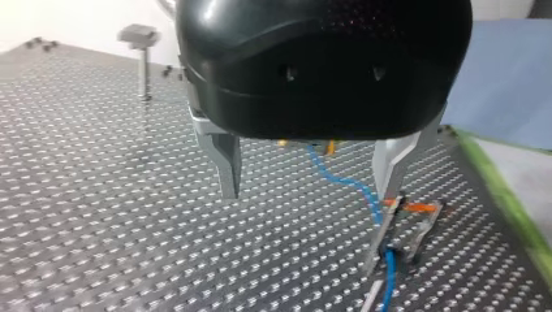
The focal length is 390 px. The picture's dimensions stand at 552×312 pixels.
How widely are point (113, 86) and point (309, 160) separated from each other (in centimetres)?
34.1

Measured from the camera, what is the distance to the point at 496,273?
0.448m

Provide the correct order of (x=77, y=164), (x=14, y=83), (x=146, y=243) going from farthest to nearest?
(x=14, y=83) > (x=77, y=164) > (x=146, y=243)

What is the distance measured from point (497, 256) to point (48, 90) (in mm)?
651

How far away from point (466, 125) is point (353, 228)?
0.545 m

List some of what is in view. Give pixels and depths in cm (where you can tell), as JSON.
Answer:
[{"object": "orange clip", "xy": [417, 208]}, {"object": "slim post", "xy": [143, 72], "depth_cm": 60.3}]

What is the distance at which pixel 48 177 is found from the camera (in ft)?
1.401

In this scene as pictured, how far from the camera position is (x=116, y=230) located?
1.259 feet

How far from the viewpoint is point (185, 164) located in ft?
1.642

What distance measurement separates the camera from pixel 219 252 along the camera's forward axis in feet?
1.270

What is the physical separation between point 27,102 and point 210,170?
28.0 centimetres

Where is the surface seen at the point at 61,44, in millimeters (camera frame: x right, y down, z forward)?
(-408, -231, 742)

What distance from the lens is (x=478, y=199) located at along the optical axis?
1.907ft

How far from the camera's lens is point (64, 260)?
13.49 inches

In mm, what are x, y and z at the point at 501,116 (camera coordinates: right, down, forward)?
(477, -112, 856)

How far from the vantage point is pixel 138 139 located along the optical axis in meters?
0.527

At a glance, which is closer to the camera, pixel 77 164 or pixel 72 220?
pixel 72 220

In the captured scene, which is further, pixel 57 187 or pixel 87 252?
pixel 57 187
